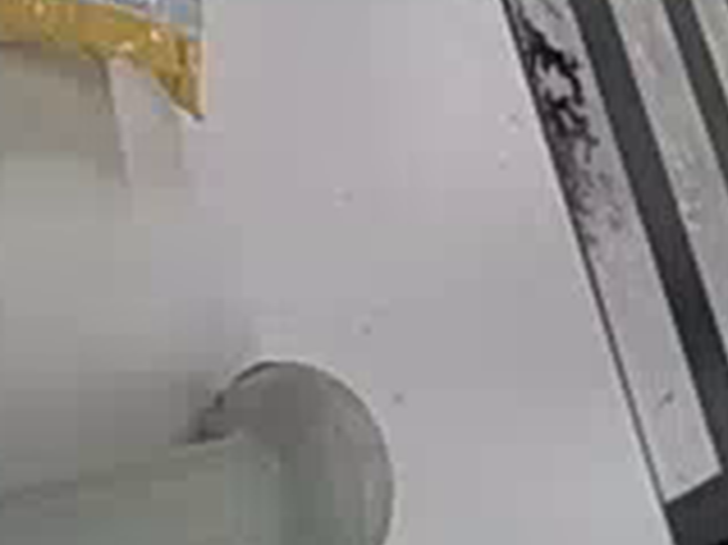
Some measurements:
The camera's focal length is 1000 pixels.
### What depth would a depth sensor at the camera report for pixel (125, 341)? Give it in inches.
Roughly 12.5 inches

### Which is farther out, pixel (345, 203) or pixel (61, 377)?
Pixel (345, 203)

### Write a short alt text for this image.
Blurry close-up of a pale surface beside a scuffed, striped panel.

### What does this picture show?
A blurry close-up of a pale grey surface with a rounded greyish shape at the bottom, a gold-edged item in the top left corner, and dark and light stripes on the right.

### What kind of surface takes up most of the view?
A plain, pale grey surface

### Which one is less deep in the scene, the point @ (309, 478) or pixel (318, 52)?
The point @ (309, 478)

